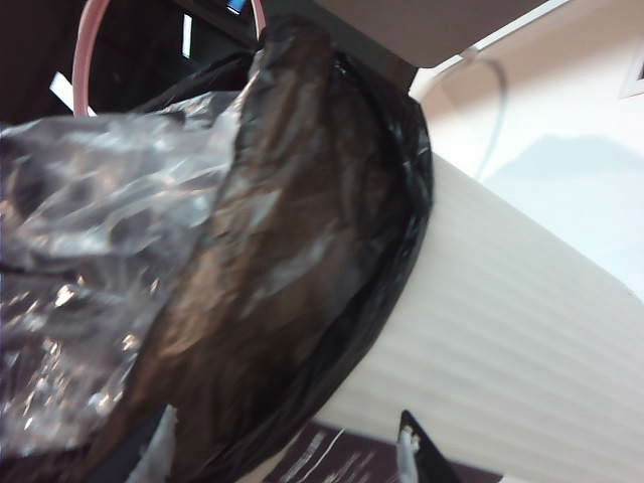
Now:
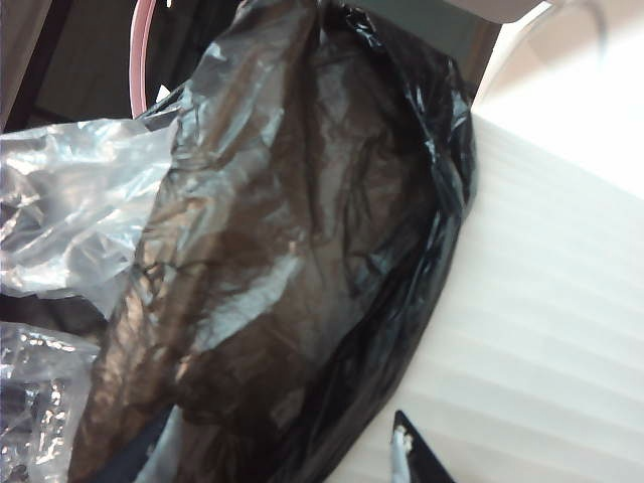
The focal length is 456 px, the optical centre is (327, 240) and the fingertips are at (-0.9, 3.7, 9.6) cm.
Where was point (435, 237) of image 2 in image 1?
[410, 232]
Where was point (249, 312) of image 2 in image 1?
[300, 271]
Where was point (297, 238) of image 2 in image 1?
[331, 221]
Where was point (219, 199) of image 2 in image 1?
[281, 188]
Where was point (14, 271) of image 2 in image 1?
[48, 236]
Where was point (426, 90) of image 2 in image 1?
[402, 124]
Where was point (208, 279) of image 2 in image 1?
[268, 246]
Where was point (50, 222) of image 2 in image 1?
[91, 197]
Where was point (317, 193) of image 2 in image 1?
[339, 190]
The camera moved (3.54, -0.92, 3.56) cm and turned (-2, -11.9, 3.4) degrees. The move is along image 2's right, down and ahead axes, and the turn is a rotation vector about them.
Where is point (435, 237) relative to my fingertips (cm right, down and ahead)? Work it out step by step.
Same point in image 1: (410, 232)
Lens distortion: small
With the camera's turn undone = (410, 232) rotated by (2, 11.9, -3.4) degrees = (512, 207)
Shift in x = 512 - 435 = 77 px
Pixels from centre = 512 - 327 = 185 px
Depth = (focal length * move right - pixels from centre * move ahead) / shift = (456 * 3.54 - 185 * 3.56) / 77 = (1614.24 - 658.6) / 77 = 955.64 / 77 = 12.4 cm
Right of the camera = (x - centre x) * depth / focal length = (435 - 327) * 12.4 / 456 = 2.9 cm
Down from the camera = (y - centre y) * depth / focal length = (237 - 240) * 12.4 / 456 = -0.1 cm
From the fingertips = (right, down, depth) - fingertips = (2.9, -0.1, 12.4) - (-0.9, 3.7, 9.6) = (3.8, -3.8, 2.8) cm
Between the fingers? no
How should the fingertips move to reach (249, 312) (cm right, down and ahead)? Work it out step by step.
Same point in image 1: (300, 271)
Lens distortion: small
With the camera's turn undone = (300, 271) rotated by (2, 11.9, -3.4) degrees = (397, 254)
Shift in x = 397 - 249 = 148 px
Pixels from centre = 397 - 327 = 70 px
Depth = (focal length * move right - pixels from centre * move ahead) / shift = (456 * 3.54 - 70 * 3.56) / 148 = (1614.24 - 249.2) / 148 = 1365.04 / 148 = 9.2 cm
Right of the camera = (x - centre x) * depth / focal length = (249 - 327) * 9.2 / 456 = -1.6 cm
Down from the camera = (y - centre y) * depth / focal length = (312 - 240) * 9.2 / 456 = 1.5 cm
From the fingertips = (right, down, depth) - fingertips = (-1.6, 1.5, 9.2) - (-0.9, 3.7, 9.6) = (-0.7, -2.2, -0.4) cm
Between the fingers? no
